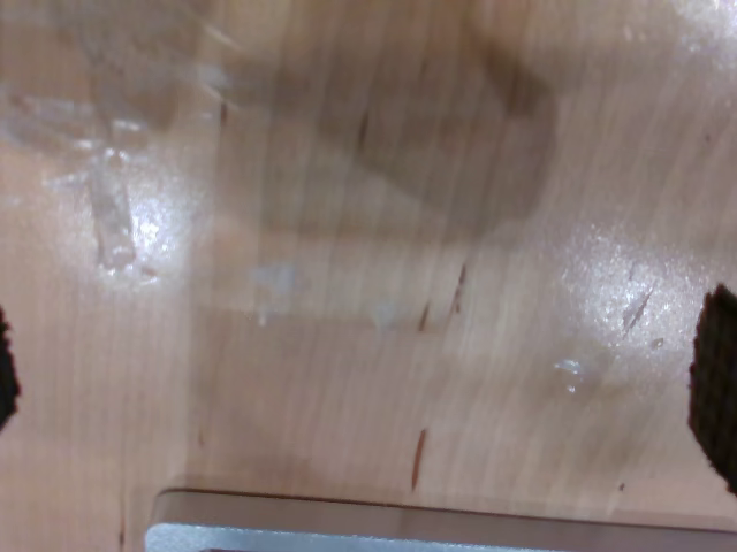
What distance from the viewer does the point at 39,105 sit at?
11.1cm

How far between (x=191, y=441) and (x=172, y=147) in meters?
0.066

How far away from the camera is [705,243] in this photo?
128 millimetres

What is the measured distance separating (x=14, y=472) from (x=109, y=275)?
5.7 centimetres

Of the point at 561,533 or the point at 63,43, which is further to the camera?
the point at 561,533

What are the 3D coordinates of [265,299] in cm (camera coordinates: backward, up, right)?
(-13.1, -0.5, -2.1)

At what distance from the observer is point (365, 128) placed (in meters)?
0.115

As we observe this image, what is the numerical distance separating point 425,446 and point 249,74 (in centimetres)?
8.6

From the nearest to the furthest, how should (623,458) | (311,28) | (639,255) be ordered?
(311,28) → (639,255) → (623,458)

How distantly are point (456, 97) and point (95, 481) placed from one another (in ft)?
0.370

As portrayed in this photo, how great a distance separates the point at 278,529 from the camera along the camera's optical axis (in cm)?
15.4

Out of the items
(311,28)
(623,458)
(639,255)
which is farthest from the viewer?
(623,458)

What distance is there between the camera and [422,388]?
0.144 m

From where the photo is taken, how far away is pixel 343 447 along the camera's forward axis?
152 millimetres

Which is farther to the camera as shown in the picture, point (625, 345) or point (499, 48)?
point (625, 345)

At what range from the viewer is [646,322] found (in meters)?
0.137

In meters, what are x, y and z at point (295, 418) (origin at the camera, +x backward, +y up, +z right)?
(-0.147, -0.030, -0.017)

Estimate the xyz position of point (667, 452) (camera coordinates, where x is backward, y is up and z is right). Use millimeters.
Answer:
(-155, -39, 64)

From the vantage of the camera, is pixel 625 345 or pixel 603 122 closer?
pixel 603 122

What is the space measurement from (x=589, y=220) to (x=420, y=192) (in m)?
0.031

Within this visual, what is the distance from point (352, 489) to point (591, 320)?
0.065 metres

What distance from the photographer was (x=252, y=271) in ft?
0.421

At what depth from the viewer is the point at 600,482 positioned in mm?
159
